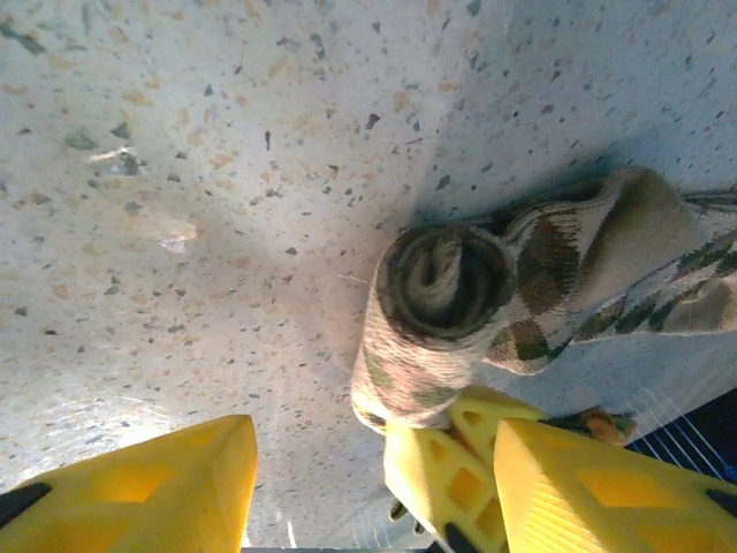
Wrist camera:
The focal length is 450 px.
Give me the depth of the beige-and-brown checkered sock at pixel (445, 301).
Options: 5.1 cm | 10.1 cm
10.1 cm
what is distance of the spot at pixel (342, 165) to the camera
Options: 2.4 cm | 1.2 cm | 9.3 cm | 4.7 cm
9.3 cm
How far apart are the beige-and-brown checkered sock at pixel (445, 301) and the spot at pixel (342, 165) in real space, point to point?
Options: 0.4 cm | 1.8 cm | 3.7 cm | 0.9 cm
3.7 cm
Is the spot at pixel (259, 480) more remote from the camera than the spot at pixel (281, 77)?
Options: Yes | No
Yes
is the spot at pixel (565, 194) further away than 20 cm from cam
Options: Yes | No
No
